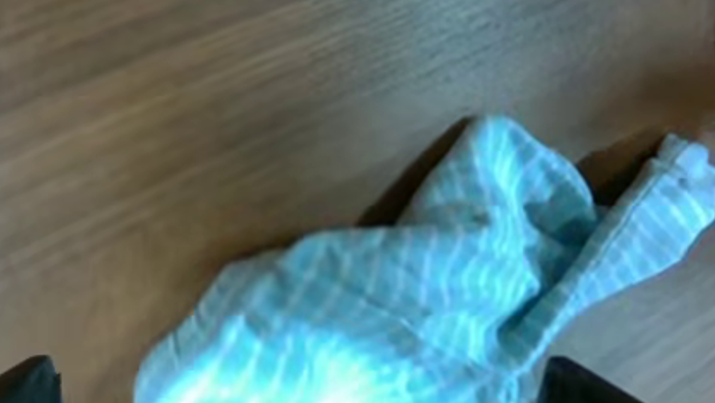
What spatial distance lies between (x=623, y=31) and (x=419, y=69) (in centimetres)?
11.8

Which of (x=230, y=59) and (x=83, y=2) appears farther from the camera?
(x=230, y=59)

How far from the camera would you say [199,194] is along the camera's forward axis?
198mm

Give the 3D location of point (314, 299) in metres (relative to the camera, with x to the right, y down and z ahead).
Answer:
(-0.016, 0.035, 0.198)

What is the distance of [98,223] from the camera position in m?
0.184

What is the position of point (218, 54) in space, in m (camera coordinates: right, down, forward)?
(-0.050, -0.053, 0.193)

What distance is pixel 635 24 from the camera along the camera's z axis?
28.3 centimetres

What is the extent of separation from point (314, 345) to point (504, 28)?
0.158m

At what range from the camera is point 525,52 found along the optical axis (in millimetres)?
255

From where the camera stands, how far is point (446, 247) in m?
0.209

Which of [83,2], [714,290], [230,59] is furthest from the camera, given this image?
[714,290]

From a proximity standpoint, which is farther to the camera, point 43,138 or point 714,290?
point 714,290

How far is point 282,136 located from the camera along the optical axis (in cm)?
20.9

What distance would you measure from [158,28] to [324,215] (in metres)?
0.093

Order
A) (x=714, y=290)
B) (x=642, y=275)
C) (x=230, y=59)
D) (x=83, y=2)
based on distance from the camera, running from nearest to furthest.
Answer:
(x=83, y=2) < (x=230, y=59) < (x=642, y=275) < (x=714, y=290)

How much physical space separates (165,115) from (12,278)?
7.4 cm

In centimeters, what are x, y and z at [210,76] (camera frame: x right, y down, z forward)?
(-5.3, -4.5, 19.3)

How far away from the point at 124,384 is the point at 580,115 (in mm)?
233

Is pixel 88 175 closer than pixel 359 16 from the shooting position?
Yes

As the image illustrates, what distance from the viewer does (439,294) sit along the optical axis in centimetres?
21.0

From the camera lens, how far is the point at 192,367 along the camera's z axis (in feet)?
0.616

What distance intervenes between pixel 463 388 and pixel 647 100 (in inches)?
7.07

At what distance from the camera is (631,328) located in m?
0.318
